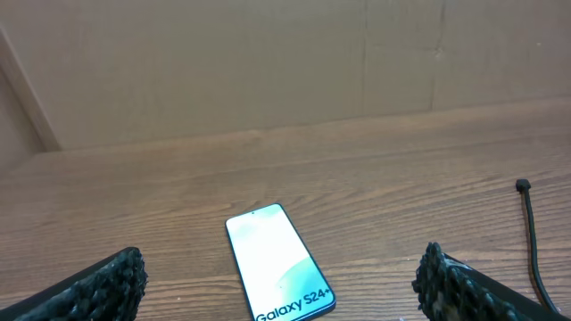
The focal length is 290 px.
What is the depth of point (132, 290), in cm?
8.8
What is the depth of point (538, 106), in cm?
57.8
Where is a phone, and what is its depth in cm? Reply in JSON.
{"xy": [290, 294], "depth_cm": 26.3}
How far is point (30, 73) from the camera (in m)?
0.562
